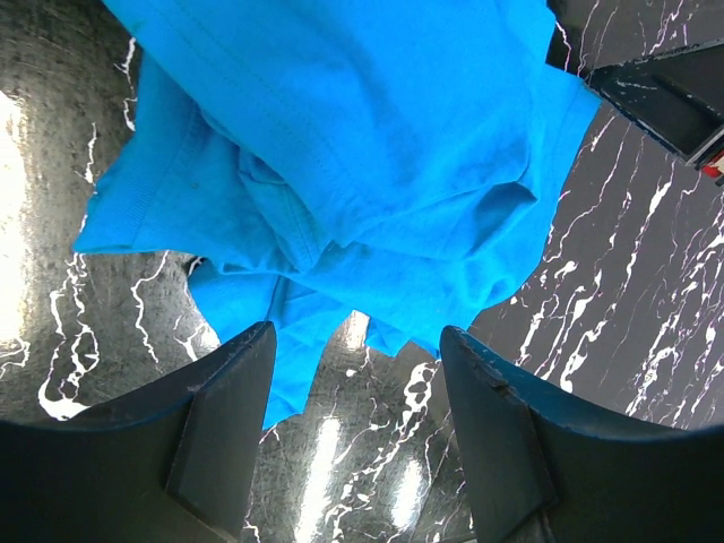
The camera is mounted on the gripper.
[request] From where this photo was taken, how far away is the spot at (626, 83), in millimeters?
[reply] ~250 millimeters
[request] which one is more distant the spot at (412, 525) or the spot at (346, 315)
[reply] The spot at (412, 525)
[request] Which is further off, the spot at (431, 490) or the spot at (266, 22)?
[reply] The spot at (431, 490)
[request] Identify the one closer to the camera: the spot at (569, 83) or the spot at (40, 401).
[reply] The spot at (40, 401)
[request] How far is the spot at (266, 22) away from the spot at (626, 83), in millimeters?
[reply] ~215 millimeters
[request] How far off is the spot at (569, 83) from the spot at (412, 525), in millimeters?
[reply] ~376 millimeters
